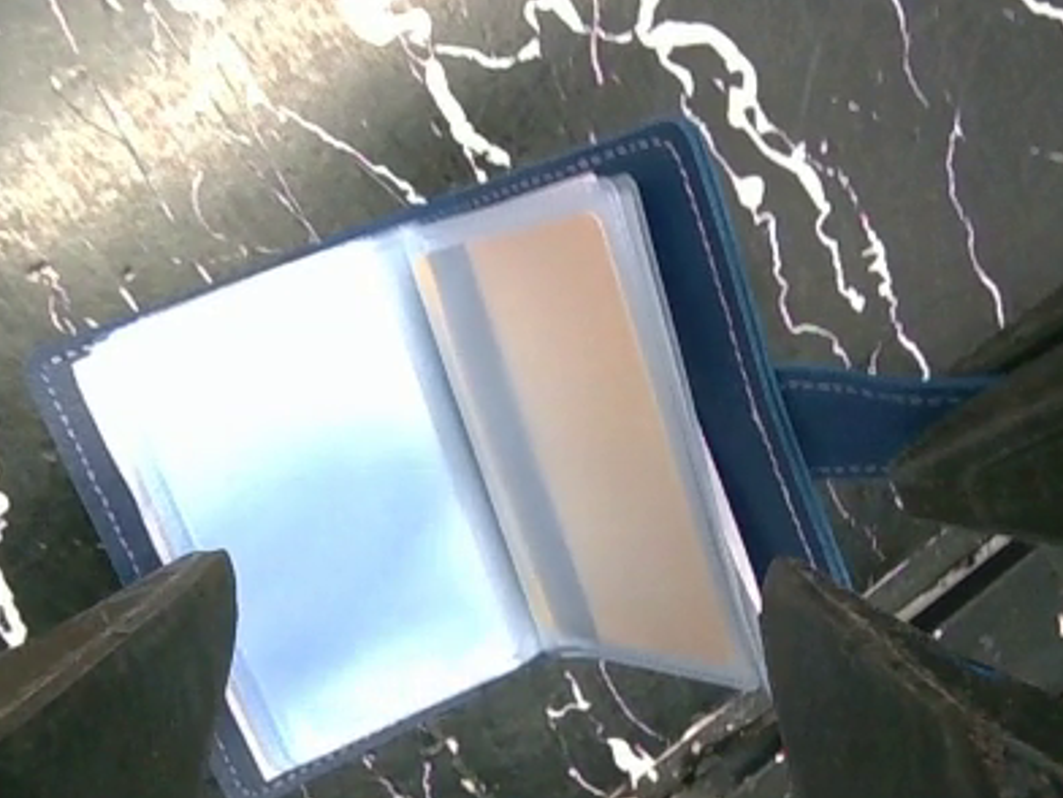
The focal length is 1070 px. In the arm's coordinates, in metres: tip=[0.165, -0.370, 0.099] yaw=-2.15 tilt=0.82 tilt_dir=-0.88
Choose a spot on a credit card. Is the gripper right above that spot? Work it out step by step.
Credit card: at (587, 438)
Spot straight below the gripper: (389, 508)
Gap right in the picture: about 0.029 m
Gap up in the picture: about 0.016 m
Picture right, in the arm's axes = (cos(yaw), sin(yaw)) = (cos(-2.15), sin(-2.15)) = (-0.547, -0.837)
Picture up, in the arm's axes = (-sin(yaw), cos(yaw)) = (0.837, -0.547)
Move = gap right * picture right + gap up * picture up = 0.029 * (-0.547, -0.837) + 0.016 * (0.837, -0.547) = (-0.002, -0.033) m
Target = tip + move = (0.165, -0.370) + (-0.002, -0.033) = (0.163, -0.403) m
Distance to move = sqrt((-0.002)^2 + (-0.033)^2) = 0.033 m
Lined up (within 0.02 m)? 0.033 >= 0.02, so no
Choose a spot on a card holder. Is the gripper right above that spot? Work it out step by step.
Card holder: at (340, 476)
Spot straight below the gripper: (389, 508)
Gap right in the picture: about -0.010 m
Gap up in the picture: about 0.006 m
Picture right, in the arm's axes = (cos(yaw), sin(yaw)) = (cos(-2.15), sin(-2.15)) = (-0.547, -0.837)
Picture up, in the arm's axes = (-sin(yaw), cos(yaw)) = (0.837, -0.547)
Move = gap right * picture right + gap up * picture up = -0.010 * (-0.547, -0.837) + 0.006 * (0.837, -0.547) = (0.010, 0.005) m
Target = tip + move = (0.165, -0.370) + (0.010, 0.005) = (0.175, -0.365) m
Distance to move = sqrt(0.010^2 + 0.005^2) = 0.011 m
Lined up (within 0.02 m)? 0.011 < 0.02, so yes
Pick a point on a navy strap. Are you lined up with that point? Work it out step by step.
Navy strap: at (855, 416)
Spot straight below the gripper: (389, 508)
Gap right in the picture: about 0.052 m
Gap up in the picture: about 0.023 m
Picture right, in the arm's axes = (cos(yaw), sin(yaw)) = (cos(-2.15), sin(-2.15)) = (-0.547, -0.837)
Picture up, in the arm's axes = (-sin(yaw), cos(yaw)) = (0.837, -0.547)
Move = gap right * picture right + gap up * picture up = 0.052 * (-0.547, -0.837) + 0.023 * (0.837, -0.547) = (-0.009, -0.056) m
Target = tip + move = (0.165, -0.370) + (-0.009, -0.056) = (0.156, -0.426) m
Distance to move = sqrt((-0.009)^2 + (-0.056)^2) = 0.057 m
Lined up (within 0.02 m)? 0.057 >= 0.02, so no
